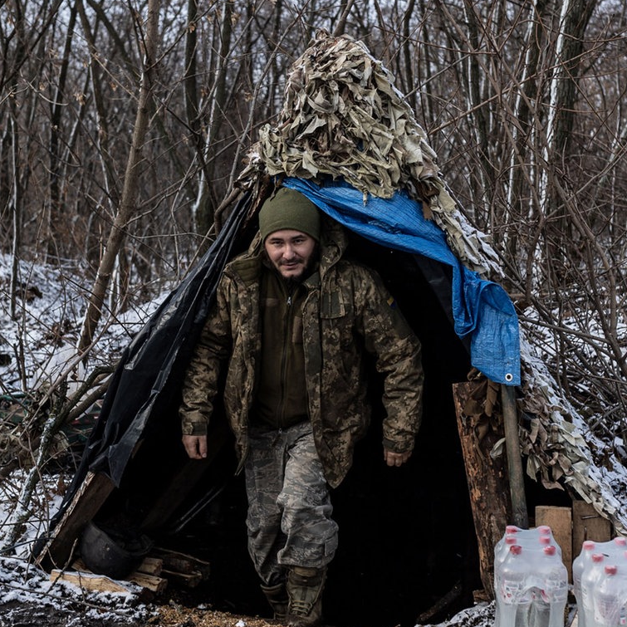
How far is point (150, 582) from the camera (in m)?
4.441
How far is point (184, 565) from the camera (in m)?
4.824
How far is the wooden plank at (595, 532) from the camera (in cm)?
368.0
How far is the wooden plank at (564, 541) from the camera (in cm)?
367.6
